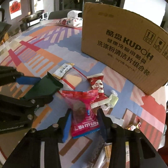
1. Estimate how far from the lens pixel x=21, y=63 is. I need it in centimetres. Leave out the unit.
20
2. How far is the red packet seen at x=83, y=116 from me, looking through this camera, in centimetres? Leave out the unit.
11
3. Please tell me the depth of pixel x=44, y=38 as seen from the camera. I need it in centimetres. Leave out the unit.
29
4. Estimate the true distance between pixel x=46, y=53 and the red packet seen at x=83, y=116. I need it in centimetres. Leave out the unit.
22
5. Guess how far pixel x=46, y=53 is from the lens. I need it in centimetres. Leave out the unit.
22
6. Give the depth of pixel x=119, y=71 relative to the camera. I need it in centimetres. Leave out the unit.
18
